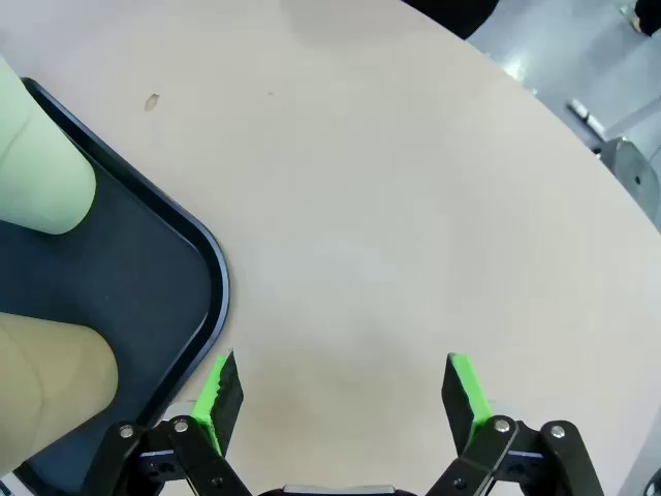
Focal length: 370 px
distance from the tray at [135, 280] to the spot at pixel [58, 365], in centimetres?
about 9.7 cm

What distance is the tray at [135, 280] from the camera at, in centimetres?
about 23.5 cm

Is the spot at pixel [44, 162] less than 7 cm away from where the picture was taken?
no

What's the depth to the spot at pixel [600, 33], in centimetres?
about 161.2 cm

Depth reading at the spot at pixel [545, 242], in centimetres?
about 28.3 cm

